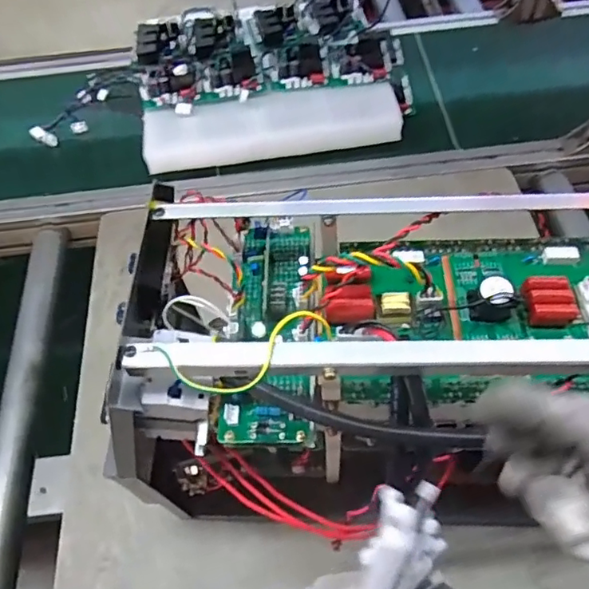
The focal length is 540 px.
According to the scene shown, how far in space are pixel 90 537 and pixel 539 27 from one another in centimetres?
107.0

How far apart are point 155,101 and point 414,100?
406 mm

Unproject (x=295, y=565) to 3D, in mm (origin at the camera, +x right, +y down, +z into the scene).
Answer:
(1, 279, 554)

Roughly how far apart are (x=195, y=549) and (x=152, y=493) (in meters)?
0.122

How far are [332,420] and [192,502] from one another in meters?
0.267

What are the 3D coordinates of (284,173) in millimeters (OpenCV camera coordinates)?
(-15, -188, 836)

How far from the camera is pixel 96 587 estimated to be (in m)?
0.530

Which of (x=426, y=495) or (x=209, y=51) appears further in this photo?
(x=209, y=51)

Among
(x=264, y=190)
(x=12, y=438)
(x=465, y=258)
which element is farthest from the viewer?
(x=264, y=190)

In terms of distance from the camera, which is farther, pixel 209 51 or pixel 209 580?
pixel 209 51

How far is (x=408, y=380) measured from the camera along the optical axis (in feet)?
1.056

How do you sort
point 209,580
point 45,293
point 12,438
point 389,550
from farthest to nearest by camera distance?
point 45,293
point 12,438
point 209,580
point 389,550

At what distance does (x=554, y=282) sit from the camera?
1.209ft

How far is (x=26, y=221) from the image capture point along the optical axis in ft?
2.673

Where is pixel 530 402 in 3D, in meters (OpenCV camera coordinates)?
(0.108, 0.049, 0.246)

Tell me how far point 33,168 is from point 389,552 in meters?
0.854

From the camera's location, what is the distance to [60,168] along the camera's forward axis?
88.5cm

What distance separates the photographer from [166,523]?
547 mm

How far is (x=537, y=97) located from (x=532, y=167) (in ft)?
0.350

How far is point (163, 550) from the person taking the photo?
54.0 cm

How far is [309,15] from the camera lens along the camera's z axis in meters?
0.886

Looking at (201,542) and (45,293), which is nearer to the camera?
(201,542)

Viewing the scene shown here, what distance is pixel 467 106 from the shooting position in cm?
85.3
